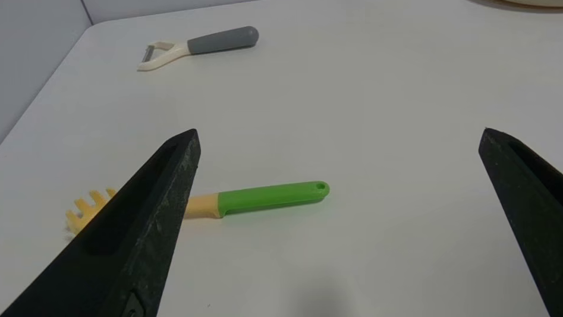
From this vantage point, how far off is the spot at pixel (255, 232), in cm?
26 centimeters
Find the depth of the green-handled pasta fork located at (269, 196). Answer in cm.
26 centimeters
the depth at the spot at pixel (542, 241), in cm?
9 centimeters
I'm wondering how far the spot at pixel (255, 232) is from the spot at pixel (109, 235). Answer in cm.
18 centimeters
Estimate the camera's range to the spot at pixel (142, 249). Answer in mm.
81 millimeters
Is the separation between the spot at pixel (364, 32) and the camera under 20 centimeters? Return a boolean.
False
